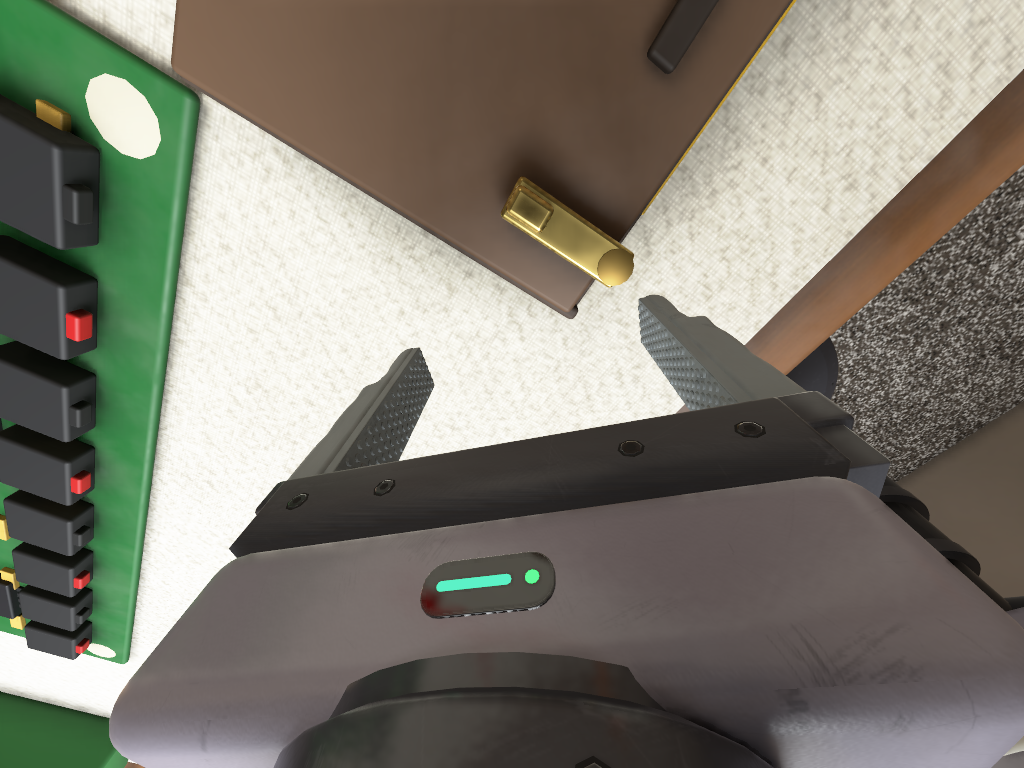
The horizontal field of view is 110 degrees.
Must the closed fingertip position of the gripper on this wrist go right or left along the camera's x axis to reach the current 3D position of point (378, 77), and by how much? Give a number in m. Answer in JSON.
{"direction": "left", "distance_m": 0.061}

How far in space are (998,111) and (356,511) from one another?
0.336 metres

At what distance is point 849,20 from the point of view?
0.163 m

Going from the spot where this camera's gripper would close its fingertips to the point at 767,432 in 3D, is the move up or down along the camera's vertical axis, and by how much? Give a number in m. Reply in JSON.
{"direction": "down", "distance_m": 0.028}

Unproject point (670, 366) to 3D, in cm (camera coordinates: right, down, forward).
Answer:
(6.2, -0.7, 13.9)

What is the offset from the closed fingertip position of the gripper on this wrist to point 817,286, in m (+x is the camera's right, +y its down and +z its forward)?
(0.182, -0.041, 0.039)

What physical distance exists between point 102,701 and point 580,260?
981mm

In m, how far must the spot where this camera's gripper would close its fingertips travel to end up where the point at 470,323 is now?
0.070

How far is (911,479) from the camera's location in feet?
3.937

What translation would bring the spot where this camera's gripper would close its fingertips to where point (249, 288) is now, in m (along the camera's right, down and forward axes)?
(-0.181, -0.043, 0.051)

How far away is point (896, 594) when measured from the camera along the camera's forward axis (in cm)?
3.7

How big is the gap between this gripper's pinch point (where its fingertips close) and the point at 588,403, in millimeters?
102

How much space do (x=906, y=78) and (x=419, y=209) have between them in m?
0.240

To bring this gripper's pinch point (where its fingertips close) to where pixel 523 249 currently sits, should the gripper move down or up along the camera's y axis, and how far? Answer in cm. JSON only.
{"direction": "up", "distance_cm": 4.4}

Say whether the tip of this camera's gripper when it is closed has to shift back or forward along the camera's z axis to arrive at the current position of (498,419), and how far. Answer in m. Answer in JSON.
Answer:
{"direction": "forward", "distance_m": 0.093}

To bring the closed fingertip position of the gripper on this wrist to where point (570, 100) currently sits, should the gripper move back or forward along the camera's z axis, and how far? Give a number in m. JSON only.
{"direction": "back", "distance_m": 0.043}

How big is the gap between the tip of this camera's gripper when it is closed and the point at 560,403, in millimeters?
94

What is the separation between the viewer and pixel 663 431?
0.226 ft

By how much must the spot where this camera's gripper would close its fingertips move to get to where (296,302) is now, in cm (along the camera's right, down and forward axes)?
(-15.2, -3.4, 5.4)

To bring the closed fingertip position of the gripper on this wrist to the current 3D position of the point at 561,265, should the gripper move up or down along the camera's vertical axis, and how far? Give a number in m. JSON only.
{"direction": "up", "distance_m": 0.037}
